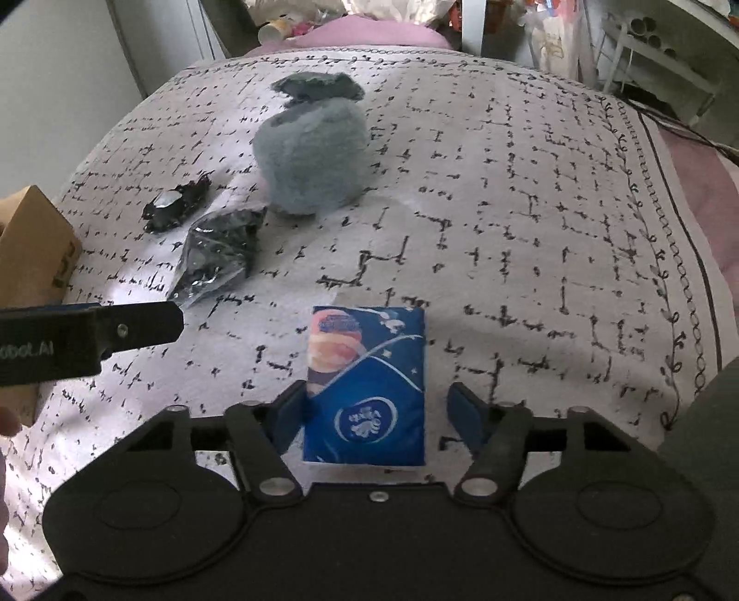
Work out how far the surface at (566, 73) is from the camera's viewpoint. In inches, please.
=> about 21.8 in
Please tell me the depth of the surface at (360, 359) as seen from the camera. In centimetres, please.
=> about 12.9 cm
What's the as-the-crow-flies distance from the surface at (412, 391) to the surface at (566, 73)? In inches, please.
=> about 31.5 in
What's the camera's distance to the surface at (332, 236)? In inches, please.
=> about 8.0 in
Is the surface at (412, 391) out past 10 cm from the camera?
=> yes
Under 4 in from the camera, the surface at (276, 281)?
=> no
